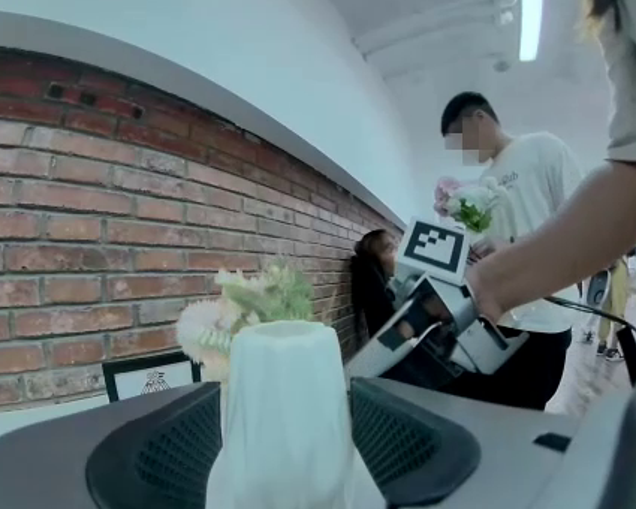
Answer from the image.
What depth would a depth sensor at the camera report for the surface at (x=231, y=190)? 61.0 cm
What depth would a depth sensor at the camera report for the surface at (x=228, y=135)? 60.9 cm
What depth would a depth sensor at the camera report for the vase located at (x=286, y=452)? 6.8 cm
